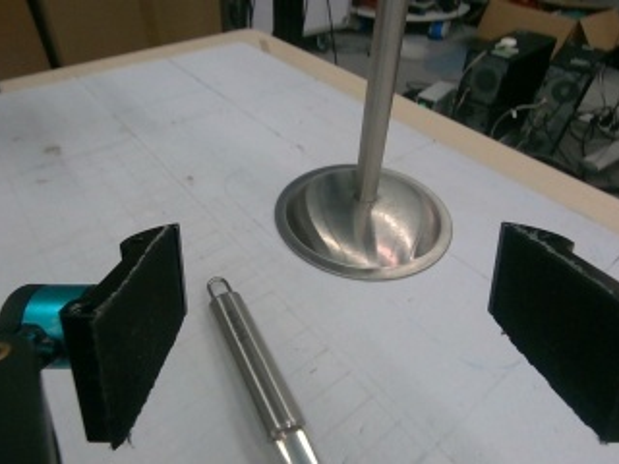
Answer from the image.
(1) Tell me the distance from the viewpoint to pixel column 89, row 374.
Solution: Roughly 6.4 cm
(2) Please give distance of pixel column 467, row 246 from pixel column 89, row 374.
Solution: Roughly 31.7 cm
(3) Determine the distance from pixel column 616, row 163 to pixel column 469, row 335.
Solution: Roughly 173.7 cm
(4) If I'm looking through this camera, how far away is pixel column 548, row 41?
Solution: Roughly 165.0 cm
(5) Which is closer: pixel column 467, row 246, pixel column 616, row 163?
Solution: Pixel column 467, row 246
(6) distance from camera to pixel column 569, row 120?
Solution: Roughly 157.9 cm
